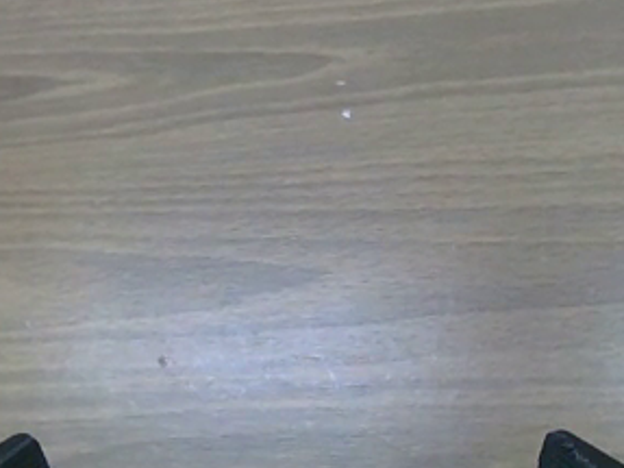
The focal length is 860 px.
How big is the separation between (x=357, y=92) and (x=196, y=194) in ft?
0.212

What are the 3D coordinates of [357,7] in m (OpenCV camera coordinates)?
(0.015, -0.074, 0.295)

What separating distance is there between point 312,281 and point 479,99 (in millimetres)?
78

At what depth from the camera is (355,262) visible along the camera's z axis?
0.276 meters

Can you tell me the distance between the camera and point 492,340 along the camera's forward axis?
256mm

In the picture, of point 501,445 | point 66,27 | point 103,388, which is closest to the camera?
point 501,445

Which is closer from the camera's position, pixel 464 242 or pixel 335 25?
pixel 464 242

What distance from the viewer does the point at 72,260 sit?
309 mm

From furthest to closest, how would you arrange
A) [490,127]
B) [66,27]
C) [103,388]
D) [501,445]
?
[66,27], [103,388], [490,127], [501,445]

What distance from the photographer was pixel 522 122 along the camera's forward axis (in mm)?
269

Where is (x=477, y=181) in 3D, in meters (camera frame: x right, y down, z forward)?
(0.051, -0.016, 0.269)

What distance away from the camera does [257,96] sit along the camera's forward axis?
300 mm

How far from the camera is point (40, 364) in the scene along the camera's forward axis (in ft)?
0.997

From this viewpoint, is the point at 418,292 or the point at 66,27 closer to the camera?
the point at 418,292

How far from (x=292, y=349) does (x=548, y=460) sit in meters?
0.143

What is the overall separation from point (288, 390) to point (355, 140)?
8.4 centimetres

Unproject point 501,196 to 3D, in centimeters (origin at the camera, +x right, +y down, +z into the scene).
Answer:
(5.8, -1.1, 26.6)

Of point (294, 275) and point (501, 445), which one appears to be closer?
point (501, 445)

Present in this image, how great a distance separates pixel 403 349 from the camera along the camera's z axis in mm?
264

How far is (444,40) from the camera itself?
28.3cm

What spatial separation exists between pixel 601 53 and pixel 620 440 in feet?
0.383

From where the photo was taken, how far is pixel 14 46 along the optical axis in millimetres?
338

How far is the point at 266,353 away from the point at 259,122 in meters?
0.079
